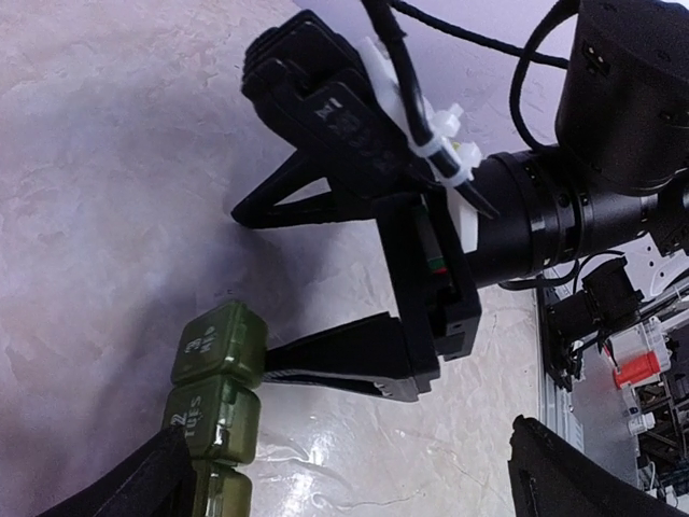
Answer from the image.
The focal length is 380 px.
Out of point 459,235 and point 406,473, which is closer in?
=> point 459,235
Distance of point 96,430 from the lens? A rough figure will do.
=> 11 centimeters
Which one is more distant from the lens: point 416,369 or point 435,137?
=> point 416,369
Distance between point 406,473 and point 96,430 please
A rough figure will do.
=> 16 centimeters
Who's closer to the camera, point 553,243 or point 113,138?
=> point 553,243
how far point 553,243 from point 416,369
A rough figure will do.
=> 8 centimeters
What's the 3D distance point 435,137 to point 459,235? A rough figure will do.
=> 5 centimeters
